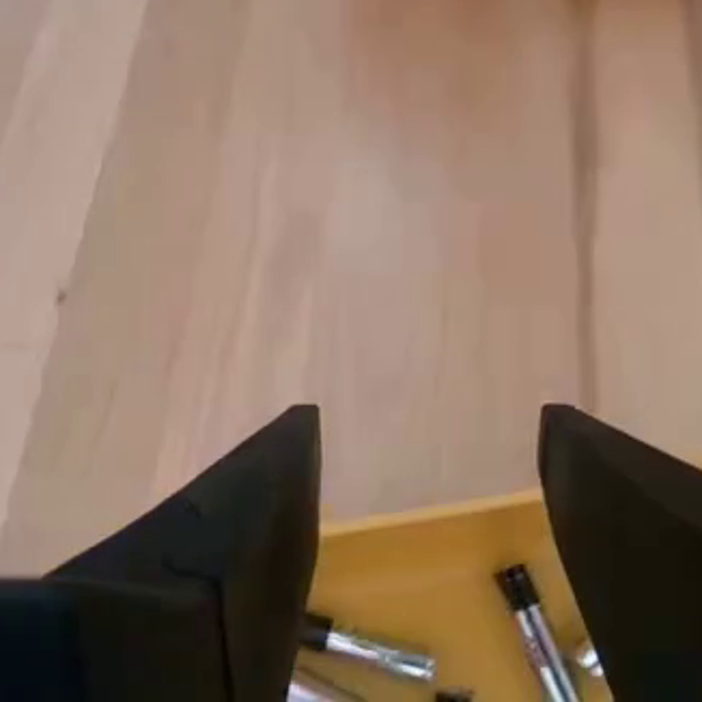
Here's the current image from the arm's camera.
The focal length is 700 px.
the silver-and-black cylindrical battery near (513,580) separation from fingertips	120 millimetres
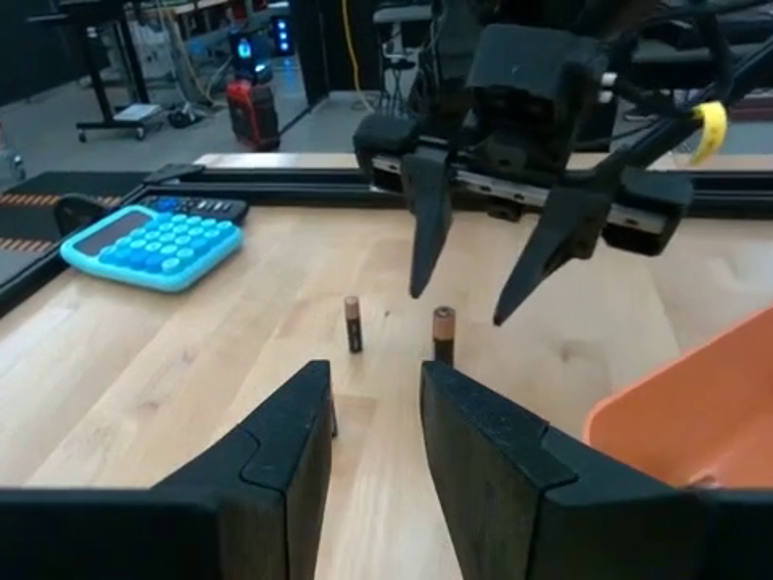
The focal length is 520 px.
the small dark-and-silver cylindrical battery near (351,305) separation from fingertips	246 millimetres
